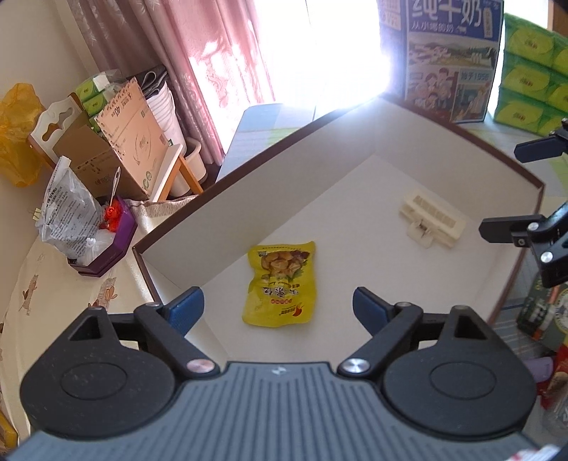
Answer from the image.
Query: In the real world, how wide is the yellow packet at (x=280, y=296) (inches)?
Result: ~2.8 inches
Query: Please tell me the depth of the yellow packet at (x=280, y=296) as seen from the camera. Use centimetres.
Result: ~27.4 centimetres
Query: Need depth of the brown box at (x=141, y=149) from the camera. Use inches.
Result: ~37.5 inches
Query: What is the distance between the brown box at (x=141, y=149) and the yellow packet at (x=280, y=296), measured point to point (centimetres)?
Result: ~97.2 centimetres
